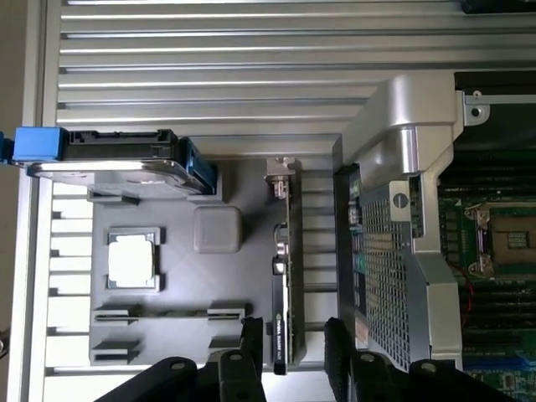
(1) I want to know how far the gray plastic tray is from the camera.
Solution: 0.34 metres.
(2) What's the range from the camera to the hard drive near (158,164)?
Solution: 0.20 metres.
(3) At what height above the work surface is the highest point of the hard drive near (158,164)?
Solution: 0.16 metres.
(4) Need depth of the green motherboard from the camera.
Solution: 0.32 metres.
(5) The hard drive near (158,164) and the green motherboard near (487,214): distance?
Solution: 0.31 metres.
